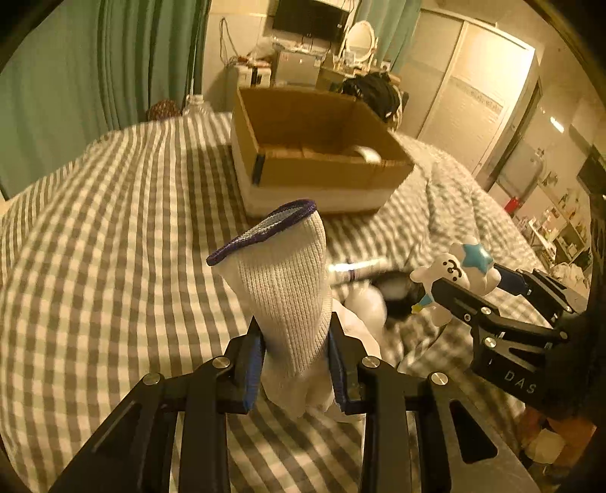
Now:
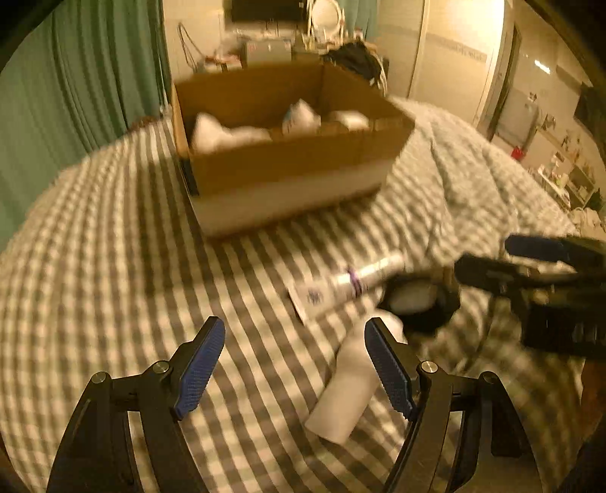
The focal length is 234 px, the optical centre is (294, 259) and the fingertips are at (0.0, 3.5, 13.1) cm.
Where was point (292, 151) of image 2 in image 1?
[329, 168]
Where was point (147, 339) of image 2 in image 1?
[191, 280]
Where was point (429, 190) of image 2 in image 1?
[416, 218]
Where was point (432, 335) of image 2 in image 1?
[403, 319]
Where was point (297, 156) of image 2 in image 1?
[330, 173]
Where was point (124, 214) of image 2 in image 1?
[176, 183]
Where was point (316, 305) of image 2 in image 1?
[325, 280]
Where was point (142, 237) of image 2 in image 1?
[191, 204]
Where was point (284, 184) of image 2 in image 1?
[316, 190]
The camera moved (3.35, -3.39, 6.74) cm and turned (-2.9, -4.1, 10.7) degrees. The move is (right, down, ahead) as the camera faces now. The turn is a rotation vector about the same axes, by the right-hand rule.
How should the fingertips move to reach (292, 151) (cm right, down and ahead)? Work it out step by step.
Match in image 1: (329, 168)
Lens distortion: small
With the camera's turn undone = (329, 168) rotated by (2.9, 4.1, -10.7) degrees = (328, 146)
Disparity in x = 328 - 292 = 36 px
Pixels from centre = 328 - 294 = 34 px
Depth = (focal length * move right - pixels from centre * move ahead) / disparity = (234 * 3.35 - 34 * 6.74) / 36 = (783.9 - 229.16) / 36 = 554.74 / 36 = 15.4 cm
Right of the camera: about -0.1 cm
Down from the camera: about -7.7 cm
From the fingertips = (right, down, depth) - fingertips = (-0.1, -7.7, 15.4) - (0.0, 3.5, 13.1) = (-0.1, -11.2, 2.3) cm
Between the fingers? no
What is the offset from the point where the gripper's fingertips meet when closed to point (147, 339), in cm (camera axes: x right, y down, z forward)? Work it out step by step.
Match in image 1: (191, 280)
Lens distortion: too large to triangulate
Depth: about 14.5 cm
Right of the camera: about -11.2 cm
Down from the camera: about 6.1 cm
From the fingertips = (right, down, depth) - fingertips = (-11.2, 6.1, 14.5) - (0.0, 3.5, 13.1) = (-11.2, 2.6, 1.4) cm
Between the fingers? no
